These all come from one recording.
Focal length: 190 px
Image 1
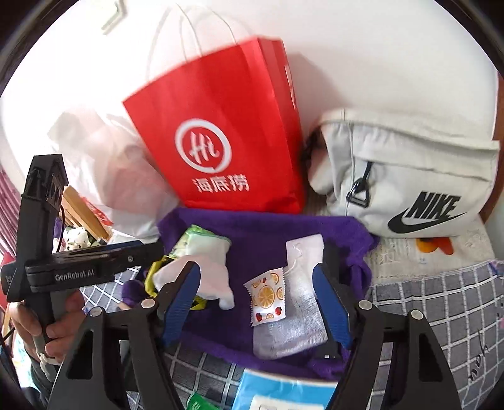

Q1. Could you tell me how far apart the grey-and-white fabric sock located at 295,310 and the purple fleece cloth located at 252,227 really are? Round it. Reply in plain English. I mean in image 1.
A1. A string stretched from the grey-and-white fabric sock located at 295,310 to the purple fleece cloth located at 252,227 would measure 15 cm.

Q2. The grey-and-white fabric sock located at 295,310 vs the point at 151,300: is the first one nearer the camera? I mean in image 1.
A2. no

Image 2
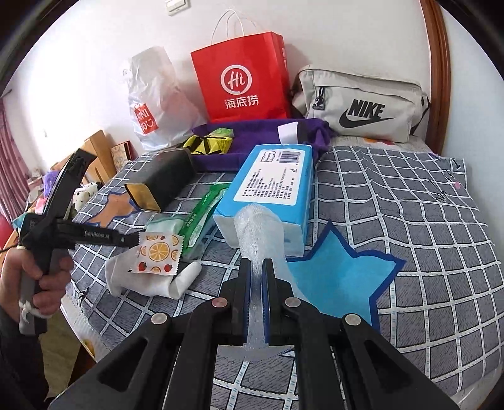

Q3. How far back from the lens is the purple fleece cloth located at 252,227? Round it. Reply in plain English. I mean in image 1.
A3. The distance between the camera and the purple fleece cloth located at 252,227 comes out to 31 cm.

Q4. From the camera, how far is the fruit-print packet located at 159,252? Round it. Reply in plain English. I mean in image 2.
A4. The depth of the fruit-print packet located at 159,252 is 20 cm.

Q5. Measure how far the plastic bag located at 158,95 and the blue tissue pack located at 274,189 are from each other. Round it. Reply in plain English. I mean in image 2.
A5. The Euclidean distance from the plastic bag located at 158,95 to the blue tissue pack located at 274,189 measures 45 cm.

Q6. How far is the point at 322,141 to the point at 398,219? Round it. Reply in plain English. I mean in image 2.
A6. The straight-line distance between the point at 322,141 and the point at 398,219 is 20 cm.

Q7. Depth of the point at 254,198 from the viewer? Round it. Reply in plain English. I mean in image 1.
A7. By my estimate, the point at 254,198 is 29 cm from the camera.

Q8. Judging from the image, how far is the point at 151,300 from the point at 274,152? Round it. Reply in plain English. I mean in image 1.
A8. From the point at 151,300 to the point at 274,152 it is 21 cm.

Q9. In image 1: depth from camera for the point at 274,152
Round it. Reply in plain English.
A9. The point at 274,152 has a depth from the camera of 23 cm.

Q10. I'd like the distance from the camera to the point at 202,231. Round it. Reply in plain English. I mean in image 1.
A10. Relative to the camera, the point at 202,231 sits at a depth of 32 cm.

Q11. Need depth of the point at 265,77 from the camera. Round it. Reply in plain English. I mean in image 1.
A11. Along the camera's viewing axis, the point at 265,77 is 16 cm out.

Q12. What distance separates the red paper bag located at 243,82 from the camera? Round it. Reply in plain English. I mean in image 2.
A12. The red paper bag located at 243,82 has a depth from the camera of 41 cm.

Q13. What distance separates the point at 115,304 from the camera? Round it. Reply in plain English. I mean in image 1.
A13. The depth of the point at 115,304 is 28 cm.

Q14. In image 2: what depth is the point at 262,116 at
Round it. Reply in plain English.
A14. Measured from the camera, the point at 262,116 is 47 cm away.

